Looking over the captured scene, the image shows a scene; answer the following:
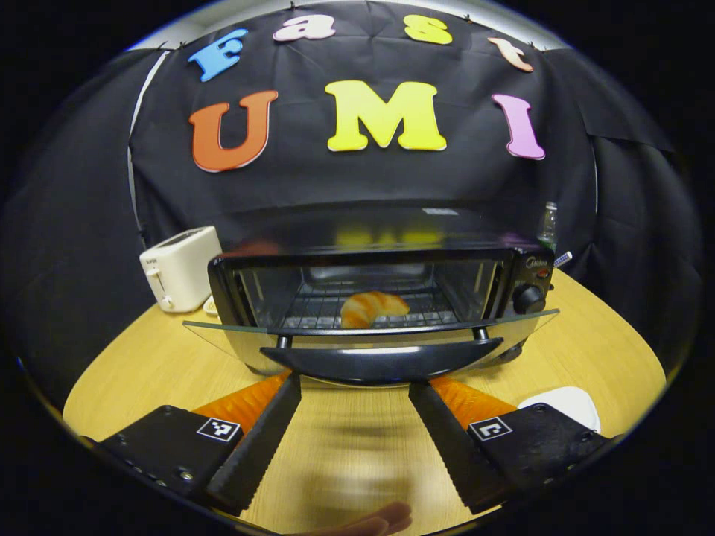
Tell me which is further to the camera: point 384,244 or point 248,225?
point 248,225

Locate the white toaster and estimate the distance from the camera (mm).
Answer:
(180,268), 358 mm

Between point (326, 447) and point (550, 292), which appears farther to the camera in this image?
point (550, 292)

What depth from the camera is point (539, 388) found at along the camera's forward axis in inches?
7.62

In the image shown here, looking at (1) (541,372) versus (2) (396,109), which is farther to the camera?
(2) (396,109)

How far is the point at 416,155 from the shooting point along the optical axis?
1.767 feet

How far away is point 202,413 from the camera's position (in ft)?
0.24

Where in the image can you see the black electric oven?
(372, 287)

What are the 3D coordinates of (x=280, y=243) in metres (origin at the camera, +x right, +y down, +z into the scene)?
(-0.070, -0.026, 0.207)

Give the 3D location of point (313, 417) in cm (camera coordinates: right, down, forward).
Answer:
(-4.7, 18.1, 20.5)

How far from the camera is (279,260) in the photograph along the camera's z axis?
174 mm

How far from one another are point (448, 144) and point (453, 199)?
0.570 ft

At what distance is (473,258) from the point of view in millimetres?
173

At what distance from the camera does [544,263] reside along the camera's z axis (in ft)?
0.55

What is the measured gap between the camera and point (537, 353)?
24.9 cm

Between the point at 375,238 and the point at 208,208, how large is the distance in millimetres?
615

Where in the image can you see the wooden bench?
(138, 368)

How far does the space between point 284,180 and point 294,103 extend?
0.870ft

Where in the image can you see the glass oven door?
(524,327)

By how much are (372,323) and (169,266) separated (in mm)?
378

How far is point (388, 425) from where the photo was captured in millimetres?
192
